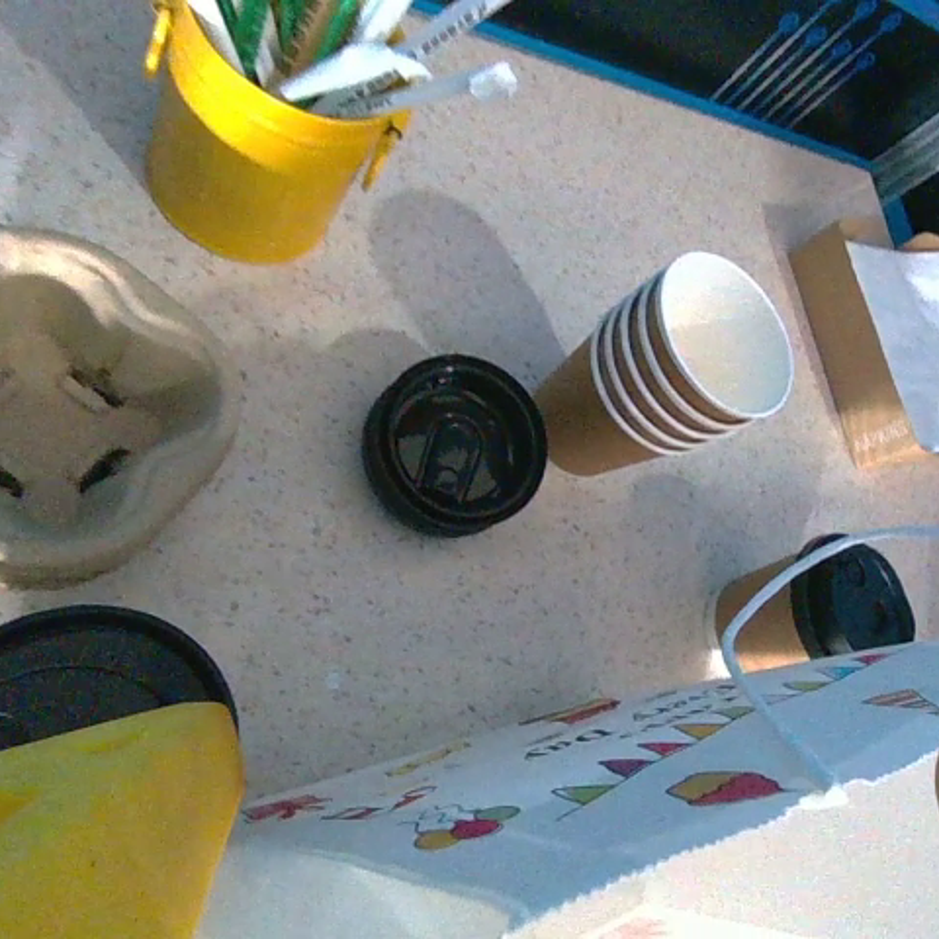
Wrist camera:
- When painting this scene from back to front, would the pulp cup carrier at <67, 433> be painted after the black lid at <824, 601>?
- yes
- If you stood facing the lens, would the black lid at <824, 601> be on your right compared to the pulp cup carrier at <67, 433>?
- no
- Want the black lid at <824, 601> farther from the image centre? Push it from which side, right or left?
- left
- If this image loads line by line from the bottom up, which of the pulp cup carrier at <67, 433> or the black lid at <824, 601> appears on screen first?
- the black lid
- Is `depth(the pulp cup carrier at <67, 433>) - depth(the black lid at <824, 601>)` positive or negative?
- negative
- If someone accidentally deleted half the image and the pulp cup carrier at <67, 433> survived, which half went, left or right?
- right
